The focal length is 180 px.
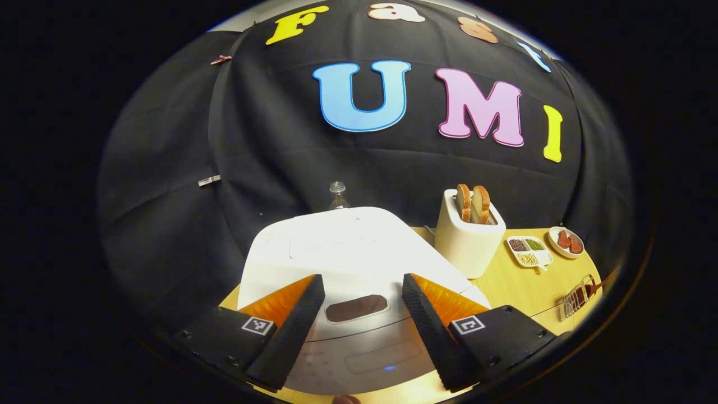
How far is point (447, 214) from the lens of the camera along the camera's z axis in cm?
37.1

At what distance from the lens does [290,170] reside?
63.0 centimetres

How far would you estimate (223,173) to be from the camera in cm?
62.5

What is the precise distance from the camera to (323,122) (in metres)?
0.54

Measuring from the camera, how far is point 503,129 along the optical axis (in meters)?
0.43

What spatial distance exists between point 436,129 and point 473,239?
410mm

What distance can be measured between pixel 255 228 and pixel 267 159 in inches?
15.28

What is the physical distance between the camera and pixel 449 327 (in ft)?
0.22

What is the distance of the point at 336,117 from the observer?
0.53 meters

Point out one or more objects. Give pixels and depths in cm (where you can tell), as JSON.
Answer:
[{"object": "dark oval panel", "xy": [356, 308]}, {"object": "white toaster", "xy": [468, 241], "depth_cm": 29.9}, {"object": "white rice cooker", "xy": [348, 246]}, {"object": "wire chopstick holder", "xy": [578, 296]}, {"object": "clear bottle", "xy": [337, 194]}]

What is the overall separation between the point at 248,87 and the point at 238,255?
88.9cm

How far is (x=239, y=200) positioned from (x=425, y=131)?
82.0 centimetres

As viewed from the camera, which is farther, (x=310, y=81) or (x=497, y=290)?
(x=310, y=81)

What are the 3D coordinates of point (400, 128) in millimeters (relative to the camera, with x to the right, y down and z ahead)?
(130, -278, 514)

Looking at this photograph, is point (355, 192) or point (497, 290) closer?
point (497, 290)

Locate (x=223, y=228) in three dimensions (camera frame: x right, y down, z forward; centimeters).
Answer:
(-63.9, 12.1, 66.1)

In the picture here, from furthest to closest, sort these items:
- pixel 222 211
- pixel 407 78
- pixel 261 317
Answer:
1. pixel 222 211
2. pixel 407 78
3. pixel 261 317

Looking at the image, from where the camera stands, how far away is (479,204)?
320 mm
